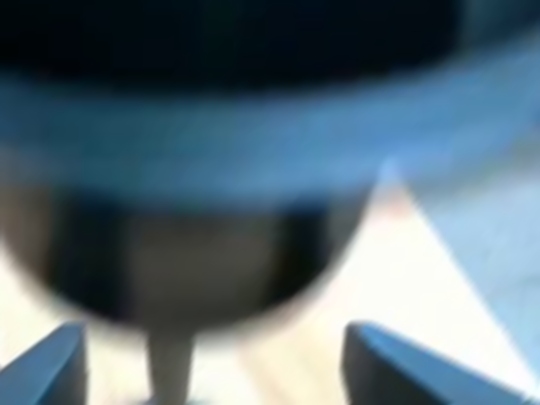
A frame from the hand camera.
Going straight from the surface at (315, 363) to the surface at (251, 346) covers 2.6 cm.
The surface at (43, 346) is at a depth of 8.9 cm.
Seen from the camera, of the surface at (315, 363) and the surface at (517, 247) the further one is the surface at (517, 247).
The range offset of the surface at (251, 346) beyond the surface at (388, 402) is 16.2 cm.
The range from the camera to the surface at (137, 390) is 23.5 cm.
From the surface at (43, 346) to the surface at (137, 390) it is 15.5 cm.
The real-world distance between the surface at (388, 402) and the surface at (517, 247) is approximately 152.0 cm.
